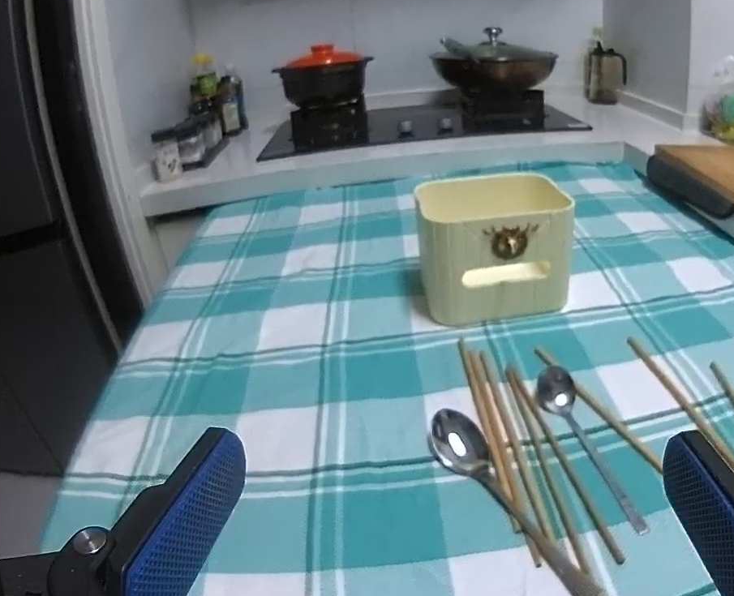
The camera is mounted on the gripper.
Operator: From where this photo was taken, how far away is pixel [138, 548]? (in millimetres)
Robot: 71 mm.
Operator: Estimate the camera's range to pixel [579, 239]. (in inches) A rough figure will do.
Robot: 26 in.
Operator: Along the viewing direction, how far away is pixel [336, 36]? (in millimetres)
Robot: 1333 mm.
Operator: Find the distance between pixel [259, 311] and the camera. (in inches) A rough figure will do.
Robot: 24 in.
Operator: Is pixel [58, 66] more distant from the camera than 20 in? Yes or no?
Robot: Yes.
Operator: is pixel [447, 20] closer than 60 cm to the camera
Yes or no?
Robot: No.
